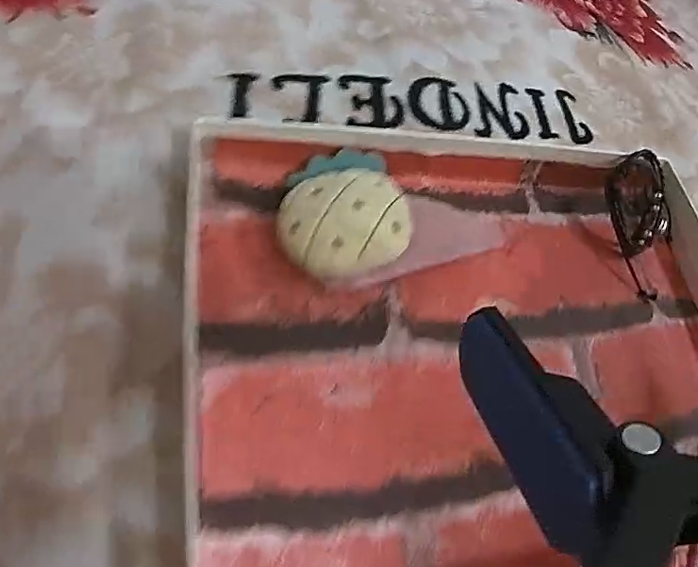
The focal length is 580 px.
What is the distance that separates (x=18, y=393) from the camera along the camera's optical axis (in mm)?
210

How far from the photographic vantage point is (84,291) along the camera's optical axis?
0.244 meters

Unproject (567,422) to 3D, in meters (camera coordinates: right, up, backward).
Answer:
(0.035, -0.023, -0.087)

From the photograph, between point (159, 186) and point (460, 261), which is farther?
point (460, 261)

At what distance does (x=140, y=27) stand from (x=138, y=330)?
22.1 cm

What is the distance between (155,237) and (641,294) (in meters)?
0.292

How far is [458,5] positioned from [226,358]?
0.372m

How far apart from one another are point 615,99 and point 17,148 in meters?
0.449

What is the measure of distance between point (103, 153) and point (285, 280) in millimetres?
120

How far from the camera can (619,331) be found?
0.322 metres

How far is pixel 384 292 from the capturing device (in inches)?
11.40

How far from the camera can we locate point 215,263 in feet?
0.884

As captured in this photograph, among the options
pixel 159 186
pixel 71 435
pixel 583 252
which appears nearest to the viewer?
pixel 71 435

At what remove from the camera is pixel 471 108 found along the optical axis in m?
0.385

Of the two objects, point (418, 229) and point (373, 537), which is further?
point (418, 229)

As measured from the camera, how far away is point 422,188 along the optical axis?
0.332 metres

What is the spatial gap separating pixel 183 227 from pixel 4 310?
0.318 ft

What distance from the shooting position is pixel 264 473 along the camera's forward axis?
0.229 m

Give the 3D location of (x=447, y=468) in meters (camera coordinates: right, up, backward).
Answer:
(0.047, -0.084, -0.253)

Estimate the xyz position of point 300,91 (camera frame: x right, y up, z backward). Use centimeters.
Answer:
(-2.9, 11.9, -35.0)

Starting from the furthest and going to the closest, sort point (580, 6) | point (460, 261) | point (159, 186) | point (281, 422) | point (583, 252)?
1. point (580, 6)
2. point (583, 252)
3. point (460, 261)
4. point (159, 186)
5. point (281, 422)

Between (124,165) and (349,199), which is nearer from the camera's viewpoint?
(349,199)

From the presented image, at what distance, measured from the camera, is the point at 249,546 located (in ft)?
0.695
